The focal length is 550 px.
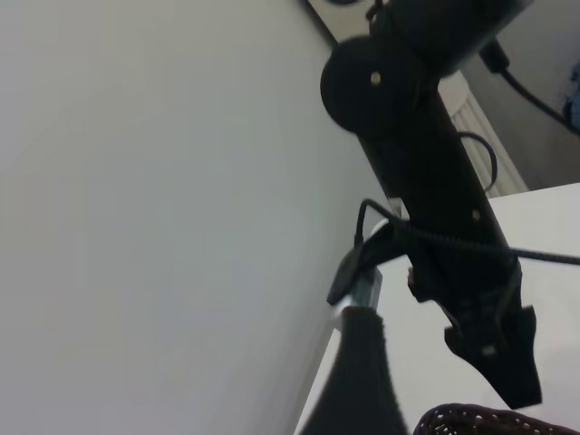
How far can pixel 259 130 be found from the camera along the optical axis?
852 mm

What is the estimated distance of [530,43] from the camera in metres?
1.17

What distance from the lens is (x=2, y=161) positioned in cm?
54.3

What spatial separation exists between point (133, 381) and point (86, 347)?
7.3 centimetres

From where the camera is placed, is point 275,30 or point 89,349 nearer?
point 89,349

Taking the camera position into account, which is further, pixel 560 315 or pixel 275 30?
pixel 275 30

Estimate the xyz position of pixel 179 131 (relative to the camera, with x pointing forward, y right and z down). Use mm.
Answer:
(724, -151, -121)

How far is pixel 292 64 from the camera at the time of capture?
3.070ft

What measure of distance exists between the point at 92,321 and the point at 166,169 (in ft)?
0.68

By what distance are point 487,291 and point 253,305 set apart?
0.50 meters

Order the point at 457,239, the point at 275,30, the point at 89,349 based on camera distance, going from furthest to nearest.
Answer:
the point at 275,30 → the point at 89,349 → the point at 457,239

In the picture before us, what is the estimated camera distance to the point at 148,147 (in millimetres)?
682

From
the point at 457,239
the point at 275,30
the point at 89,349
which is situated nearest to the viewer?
the point at 457,239

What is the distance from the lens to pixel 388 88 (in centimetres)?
28.4

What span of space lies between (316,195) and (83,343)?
477mm

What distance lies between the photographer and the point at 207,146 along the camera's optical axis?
0.76 metres

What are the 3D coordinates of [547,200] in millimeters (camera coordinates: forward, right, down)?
(750, 337, -32)

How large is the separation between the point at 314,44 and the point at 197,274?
1.634 feet

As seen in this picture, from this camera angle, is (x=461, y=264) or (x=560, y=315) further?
(x=560, y=315)

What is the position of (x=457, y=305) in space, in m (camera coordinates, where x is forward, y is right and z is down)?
(0.354, 0.102, 0.052)

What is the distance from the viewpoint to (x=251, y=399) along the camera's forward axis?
775 mm

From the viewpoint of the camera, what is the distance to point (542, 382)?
58.9 centimetres

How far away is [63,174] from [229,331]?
0.996 ft
